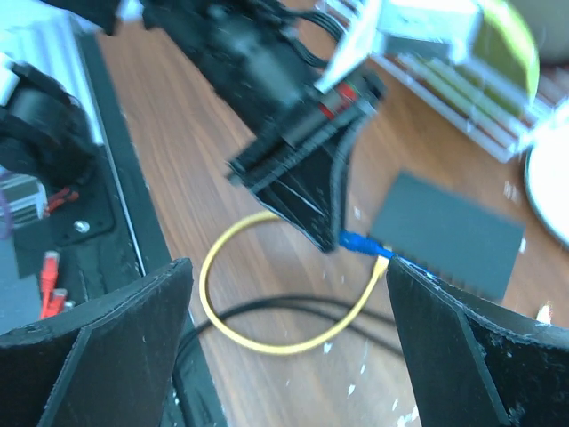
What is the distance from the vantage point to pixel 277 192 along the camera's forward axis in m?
0.238

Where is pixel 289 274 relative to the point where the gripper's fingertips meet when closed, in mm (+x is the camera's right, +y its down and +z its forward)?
(-1, 46, 254)

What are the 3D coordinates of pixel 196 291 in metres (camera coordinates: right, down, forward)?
(-0.107, 0.081, 0.393)

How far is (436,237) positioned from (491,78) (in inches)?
7.14

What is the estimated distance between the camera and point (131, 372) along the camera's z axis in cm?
9.2

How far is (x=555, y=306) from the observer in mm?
392

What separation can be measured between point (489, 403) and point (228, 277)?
13.78 inches

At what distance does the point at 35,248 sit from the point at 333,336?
360mm

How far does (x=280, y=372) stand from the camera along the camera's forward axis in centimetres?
36.4

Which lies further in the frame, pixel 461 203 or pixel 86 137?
pixel 86 137

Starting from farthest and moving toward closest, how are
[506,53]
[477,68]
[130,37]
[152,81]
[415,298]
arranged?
[130,37]
[152,81]
[477,68]
[506,53]
[415,298]

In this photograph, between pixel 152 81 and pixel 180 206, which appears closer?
pixel 180 206

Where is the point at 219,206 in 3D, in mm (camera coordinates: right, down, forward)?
(-90, -15, 435)

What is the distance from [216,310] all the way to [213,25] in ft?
0.949

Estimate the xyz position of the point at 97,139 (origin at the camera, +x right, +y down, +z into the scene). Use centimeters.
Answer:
(-26.3, -10.8, 47.0)

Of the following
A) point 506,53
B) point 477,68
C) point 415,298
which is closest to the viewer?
point 415,298

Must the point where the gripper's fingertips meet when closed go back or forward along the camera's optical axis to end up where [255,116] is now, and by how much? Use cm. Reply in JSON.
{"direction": "forward", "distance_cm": 5.8}

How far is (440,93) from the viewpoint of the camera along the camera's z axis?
48.4 cm

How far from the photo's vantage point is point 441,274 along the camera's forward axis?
38.0cm

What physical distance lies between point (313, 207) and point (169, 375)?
0.145 m

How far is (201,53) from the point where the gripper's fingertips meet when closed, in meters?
0.132

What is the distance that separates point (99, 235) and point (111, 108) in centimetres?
19.5

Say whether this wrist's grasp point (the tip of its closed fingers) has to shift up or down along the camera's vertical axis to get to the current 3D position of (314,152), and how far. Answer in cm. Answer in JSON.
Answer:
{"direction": "up", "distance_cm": 5.7}

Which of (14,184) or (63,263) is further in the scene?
(14,184)

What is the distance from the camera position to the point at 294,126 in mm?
196

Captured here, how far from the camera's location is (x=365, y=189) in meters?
0.446

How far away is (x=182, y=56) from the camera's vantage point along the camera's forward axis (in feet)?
1.740
